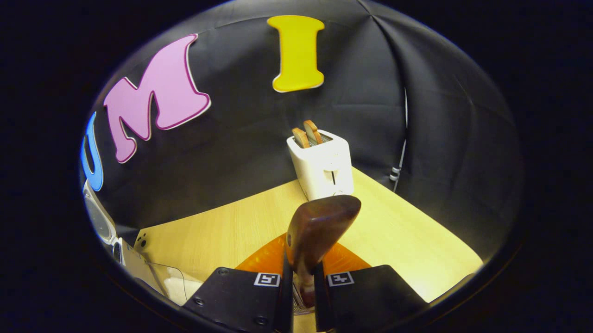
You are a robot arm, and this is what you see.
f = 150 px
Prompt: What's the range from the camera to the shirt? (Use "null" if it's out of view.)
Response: null

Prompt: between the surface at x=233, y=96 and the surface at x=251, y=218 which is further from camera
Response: I'd go with the surface at x=251, y=218.

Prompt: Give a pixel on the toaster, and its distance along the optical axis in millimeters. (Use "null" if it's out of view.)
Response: x=322, y=169, 295 millimeters

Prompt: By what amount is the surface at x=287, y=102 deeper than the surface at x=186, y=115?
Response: Something like 112 millimeters.

